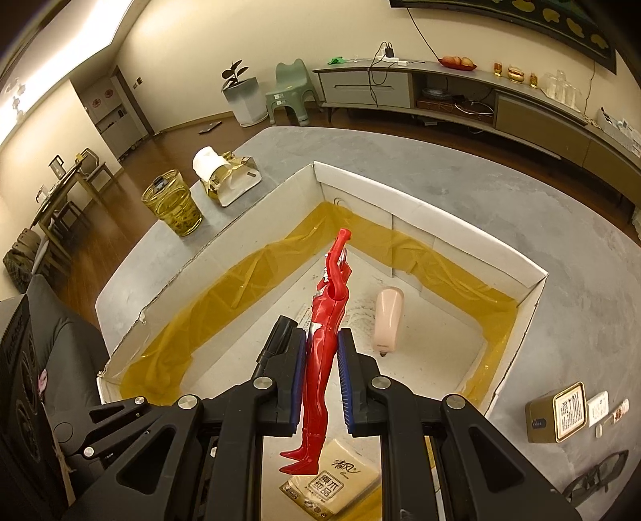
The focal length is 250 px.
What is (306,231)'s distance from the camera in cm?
26.2

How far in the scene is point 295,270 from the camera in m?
0.284

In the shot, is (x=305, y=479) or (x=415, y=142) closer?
(x=305, y=479)

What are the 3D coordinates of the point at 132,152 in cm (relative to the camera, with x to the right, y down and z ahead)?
(-394.7, -251.9, 360.5)

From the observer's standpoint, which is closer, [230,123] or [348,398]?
[348,398]

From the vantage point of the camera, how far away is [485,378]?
130 mm

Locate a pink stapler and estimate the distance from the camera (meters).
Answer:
(387, 321), 0.207 meters

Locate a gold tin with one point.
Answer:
(559, 411)

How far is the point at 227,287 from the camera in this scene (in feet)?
0.732

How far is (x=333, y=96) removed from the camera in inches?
52.66

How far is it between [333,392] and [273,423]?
17.0 centimetres

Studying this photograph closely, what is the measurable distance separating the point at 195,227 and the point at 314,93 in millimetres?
1786

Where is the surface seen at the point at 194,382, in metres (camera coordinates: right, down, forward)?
(-0.152, 0.133, 0.248)

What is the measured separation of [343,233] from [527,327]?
0.396 feet

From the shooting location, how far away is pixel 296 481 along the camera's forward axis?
152mm

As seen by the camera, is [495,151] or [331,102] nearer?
[495,151]

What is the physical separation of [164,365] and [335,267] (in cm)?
20.8

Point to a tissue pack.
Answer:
(331,487)

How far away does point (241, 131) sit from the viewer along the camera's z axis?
6.430 ft

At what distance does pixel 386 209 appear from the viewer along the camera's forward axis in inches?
7.51
